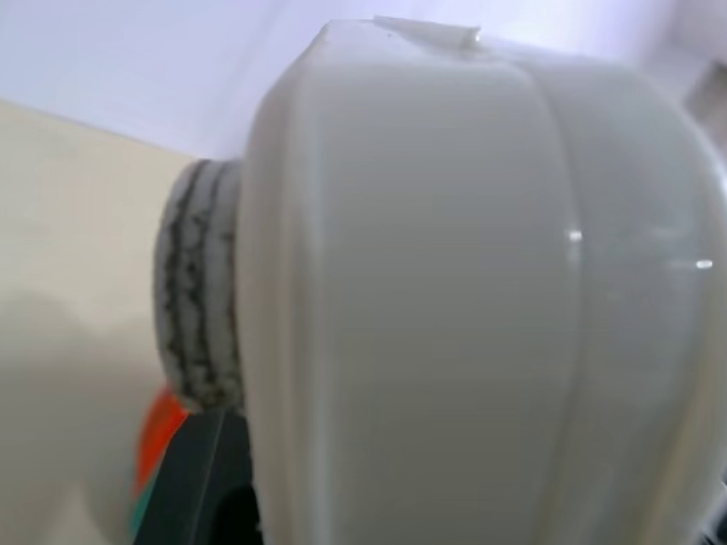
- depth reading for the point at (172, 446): 7.0 centimetres
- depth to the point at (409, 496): 5.7 centimetres
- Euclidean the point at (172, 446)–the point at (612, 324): 5.5 centimetres
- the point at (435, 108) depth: 6.3 centimetres
